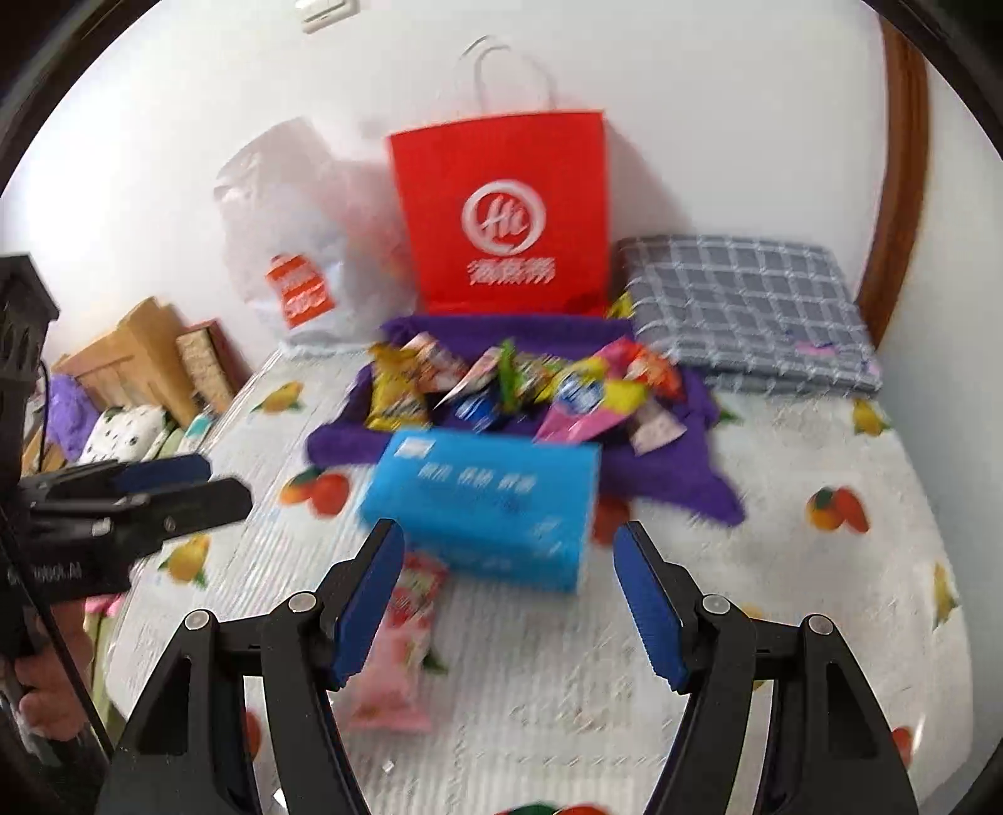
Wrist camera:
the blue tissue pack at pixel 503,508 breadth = 0.098m
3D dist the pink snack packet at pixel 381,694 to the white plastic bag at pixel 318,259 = 0.435m
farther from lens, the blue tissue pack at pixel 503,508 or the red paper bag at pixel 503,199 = the red paper bag
